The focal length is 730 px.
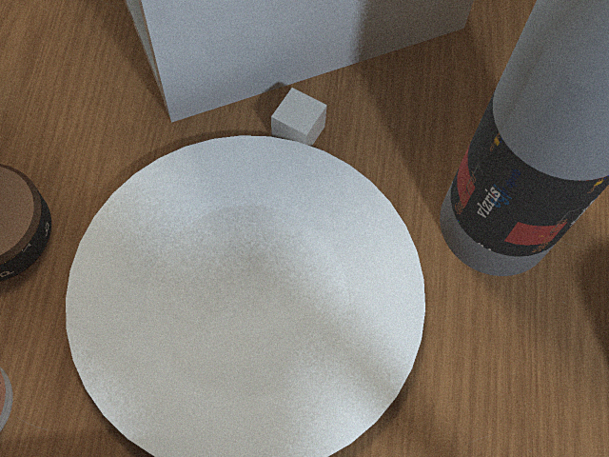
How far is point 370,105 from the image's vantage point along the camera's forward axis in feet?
2.006

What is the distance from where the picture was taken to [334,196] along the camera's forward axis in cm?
56.2

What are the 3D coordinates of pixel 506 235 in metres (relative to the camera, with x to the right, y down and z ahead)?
(0.135, 0.005, 0.490)

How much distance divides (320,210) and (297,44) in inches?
5.19

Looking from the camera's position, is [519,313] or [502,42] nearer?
[519,313]

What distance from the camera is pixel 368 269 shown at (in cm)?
54.2

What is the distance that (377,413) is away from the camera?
491mm

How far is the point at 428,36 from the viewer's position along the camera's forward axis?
63.7 centimetres

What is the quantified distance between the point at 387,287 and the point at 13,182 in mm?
283

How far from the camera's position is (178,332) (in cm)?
52.3

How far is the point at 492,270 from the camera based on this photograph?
54.6 cm

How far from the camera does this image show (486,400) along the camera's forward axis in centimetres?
51.5

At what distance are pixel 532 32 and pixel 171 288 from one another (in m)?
0.307

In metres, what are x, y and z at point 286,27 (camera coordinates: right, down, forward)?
(-0.013, -0.151, 0.548)

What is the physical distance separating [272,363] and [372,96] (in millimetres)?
242

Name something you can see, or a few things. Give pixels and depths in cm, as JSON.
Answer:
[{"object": "plate", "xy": [245, 302], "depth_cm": 53.4}, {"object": "cube", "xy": [299, 118], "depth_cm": 56.7}]

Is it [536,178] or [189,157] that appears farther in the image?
[189,157]
